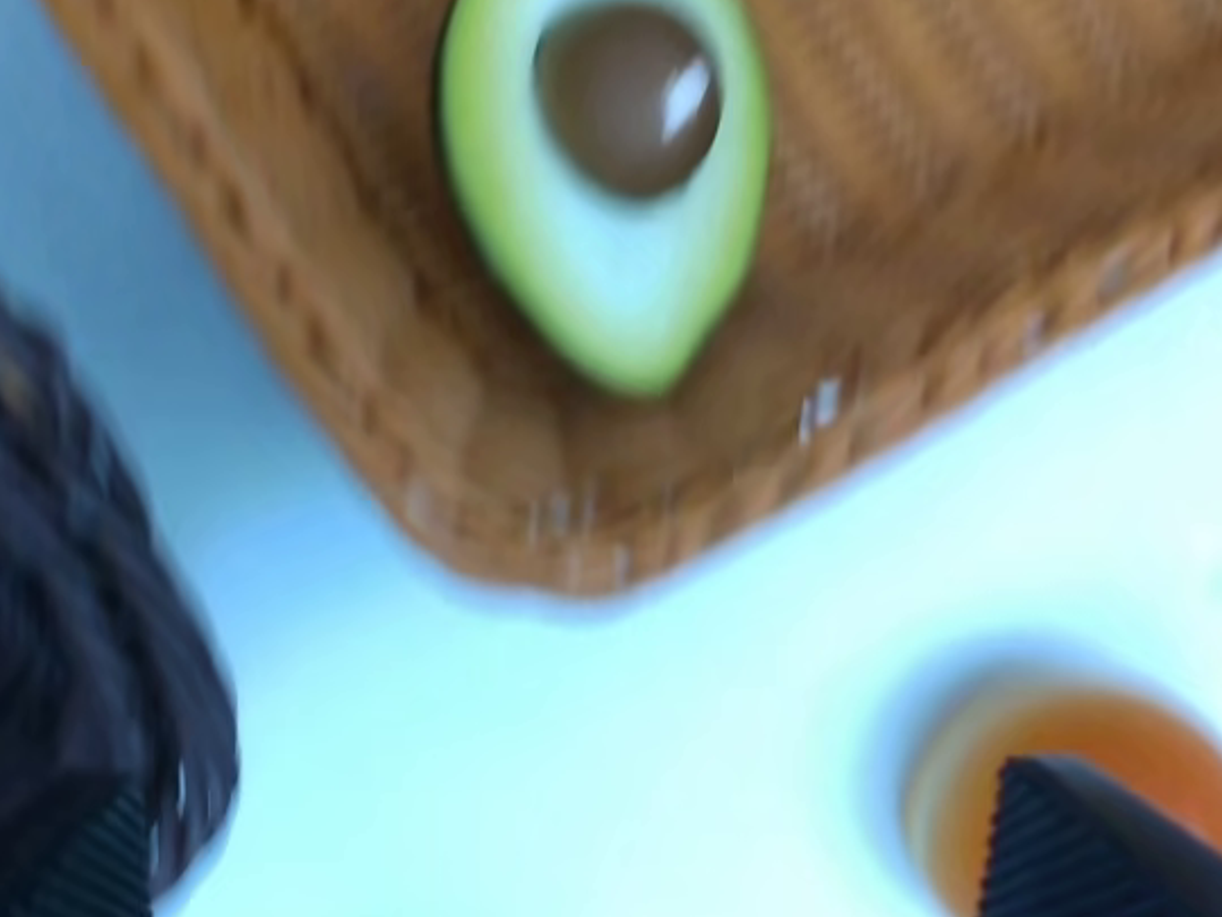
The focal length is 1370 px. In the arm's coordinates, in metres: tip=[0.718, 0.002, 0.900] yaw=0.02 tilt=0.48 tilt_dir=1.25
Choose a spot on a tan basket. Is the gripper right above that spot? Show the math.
Tan basket: pixel (1005, 96)
Going straight down, the gripper lands at: (417, 663)
Gap right in the picture ≈ 0.115 m
Gap up in the picture ≈ 0.110 m
Picture right, in the arm's axes = (cos(yaw), sin(yaw)) = (cos(0.02), sin(0.02)) = (1.000, 0.020)
Picture up, in the arm's axes = (-sin(yaw), cos(yaw)) = (-0.020, 1.000)
Move = gap right · picture right + gap up · picture up = 0.115 · (1.000, 0.020) + 0.110 · (-0.020, 1.000) = (0.113, 0.112) m
Goal = tip + move = (0.718, 0.002) + (0.113, 0.112) = (0.831, 0.114) m
Length of the move = √(0.113² + 0.112²) = 0.159 m
Lined up (within 0.02 m)? 0.159 ≥ 0.02, so no
